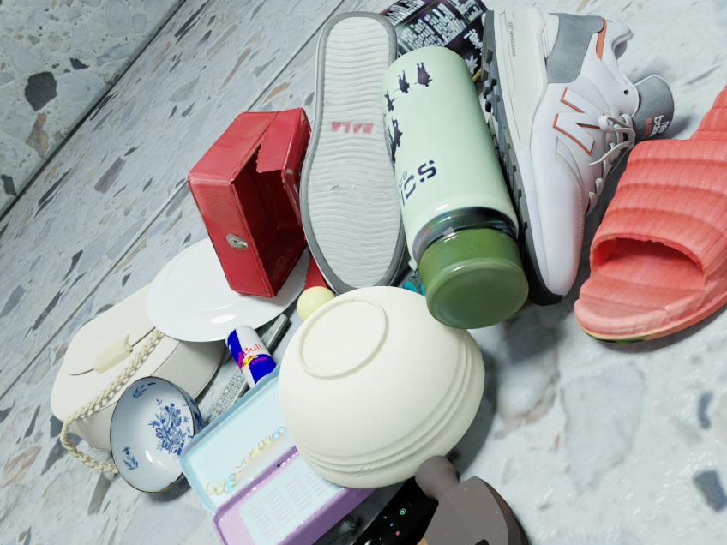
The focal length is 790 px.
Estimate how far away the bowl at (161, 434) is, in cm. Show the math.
Edges: (154, 376), (154, 492)
True size across the line of sight ~ 11.7 cm
Size in pixels = 492 - 376 = 116 px
Depth = focal length * true size / size in pixels = 790 * 11.7 / 116 = 79.7 cm
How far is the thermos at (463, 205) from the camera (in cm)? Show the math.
Edges: (410, 51), (488, 326)
True size across the line of sight ~ 20.8 cm
Size in pixels = sqrt((488 - 410)**2 + (326 - 51)**2) = 286 px
Depth = focal length * true size / size in pixels = 790 * 20.8 / 286 = 57.5 cm
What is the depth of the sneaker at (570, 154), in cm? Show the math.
Edges: (486, 12), (557, 302)
True size across the line of sight ~ 21.6 cm
Size in pixels = sqrt((557 - 486)**2 + (302 - 12)**2) = 299 px
Depth = focal length * true size / size in pixels = 790 * 21.6 / 299 = 57.1 cm
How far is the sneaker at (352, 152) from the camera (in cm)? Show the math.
Edges: (344, 13), (354, 290)
True size across the line of sight ~ 26.5 cm
Size in pixels = sqrt((354 - 344)**2 + (290 - 13)**2) = 277 px
Depth = focal length * true size / size in pixels = 790 * 26.5 / 277 = 75.6 cm
